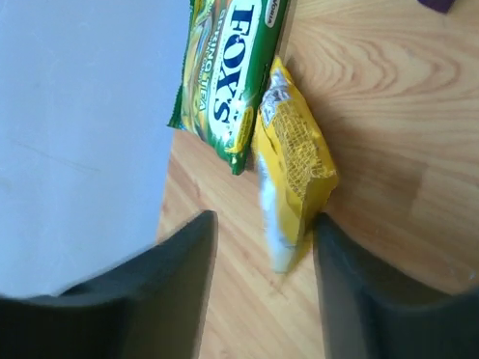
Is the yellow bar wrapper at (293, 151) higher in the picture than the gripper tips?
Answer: Yes.
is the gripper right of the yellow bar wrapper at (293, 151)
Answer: No.
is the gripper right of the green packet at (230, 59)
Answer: Yes.
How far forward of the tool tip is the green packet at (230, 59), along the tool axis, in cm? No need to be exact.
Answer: 13cm.
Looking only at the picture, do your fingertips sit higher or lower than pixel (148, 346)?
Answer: Higher.
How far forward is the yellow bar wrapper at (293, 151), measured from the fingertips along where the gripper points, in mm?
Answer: 32mm.
